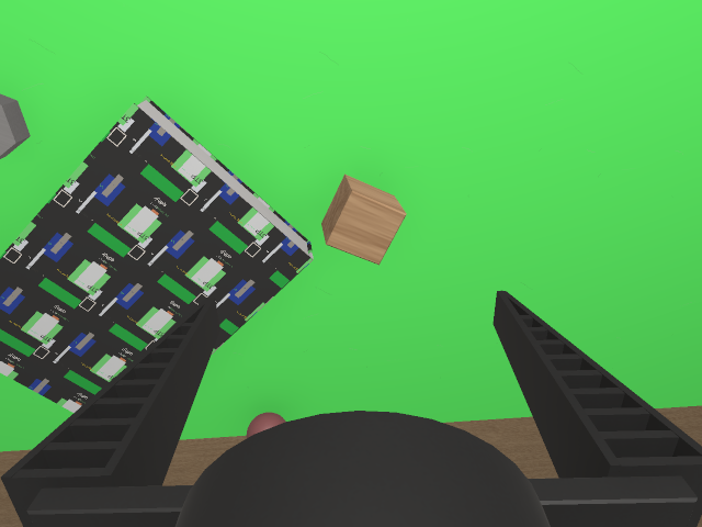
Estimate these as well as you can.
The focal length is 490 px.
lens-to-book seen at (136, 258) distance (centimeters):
33.1
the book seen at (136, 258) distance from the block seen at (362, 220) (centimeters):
15.4
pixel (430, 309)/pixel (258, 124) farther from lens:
pixel (430, 309)
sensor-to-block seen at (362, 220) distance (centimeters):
33.1
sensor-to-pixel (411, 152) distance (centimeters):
35.8
